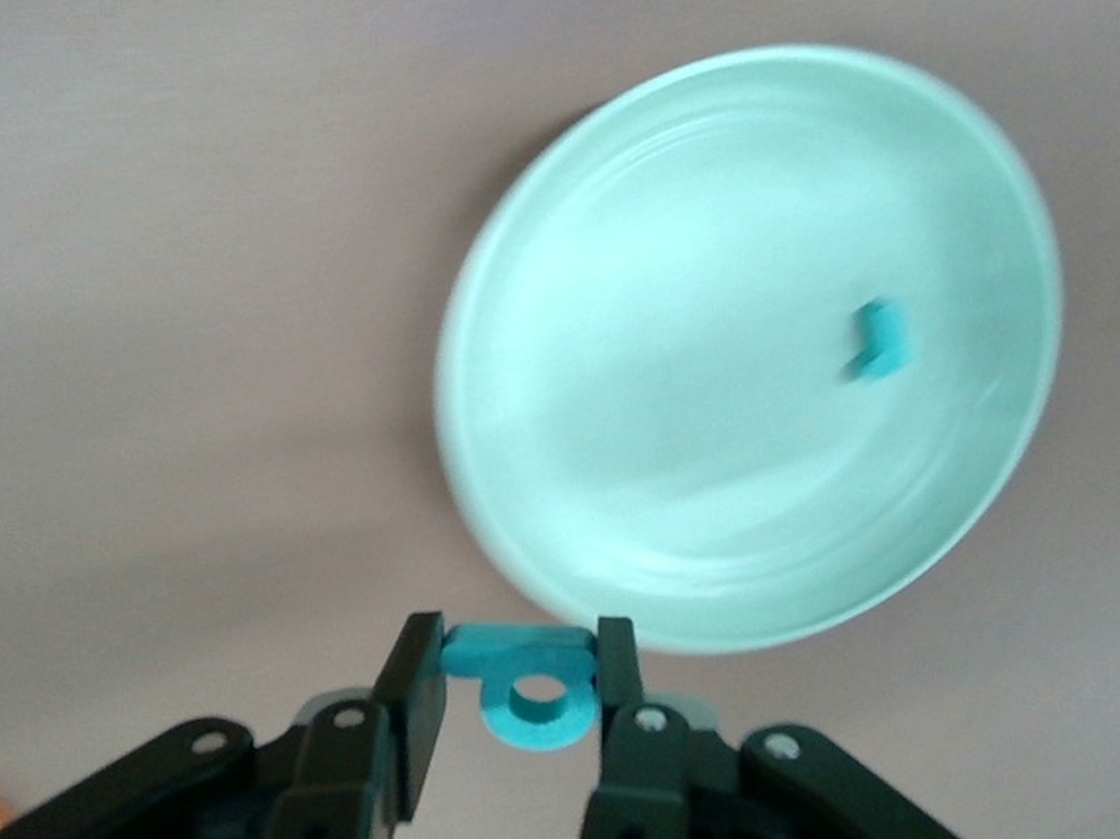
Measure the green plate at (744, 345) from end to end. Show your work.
Actual size ≈ 20.2 cm
Edge pixels: (474, 533), (1024, 166)
Size in the image = √((1024 - 474)² + (533 - 166)²) = 661 px
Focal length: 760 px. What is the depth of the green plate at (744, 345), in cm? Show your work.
Distance = focal length · actual size / size in the image = 760 · 20.2 / 661 = 23.2 cm
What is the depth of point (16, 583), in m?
0.26
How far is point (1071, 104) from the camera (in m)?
0.25
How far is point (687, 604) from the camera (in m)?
0.28
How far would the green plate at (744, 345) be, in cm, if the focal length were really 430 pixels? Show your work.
Distance = focal length · actual size / size in the image = 430 · 20.2 / 661 = 13.1 cm
